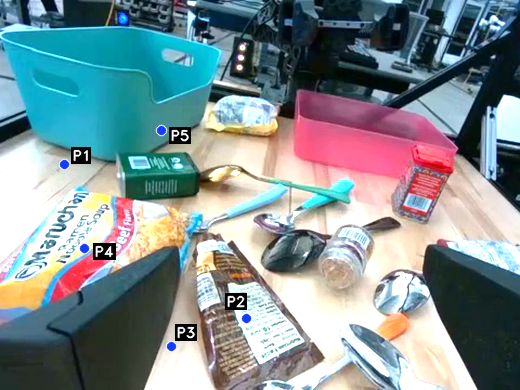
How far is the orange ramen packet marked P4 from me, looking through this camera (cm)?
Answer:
about 24.7 centimeters
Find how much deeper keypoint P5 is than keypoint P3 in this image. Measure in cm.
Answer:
about 22.9 centimeters
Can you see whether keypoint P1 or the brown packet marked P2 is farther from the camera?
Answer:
keypoint P1
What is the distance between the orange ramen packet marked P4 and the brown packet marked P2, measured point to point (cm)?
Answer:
about 12.4 centimeters
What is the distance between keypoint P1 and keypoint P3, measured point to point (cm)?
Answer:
about 27.9 centimeters
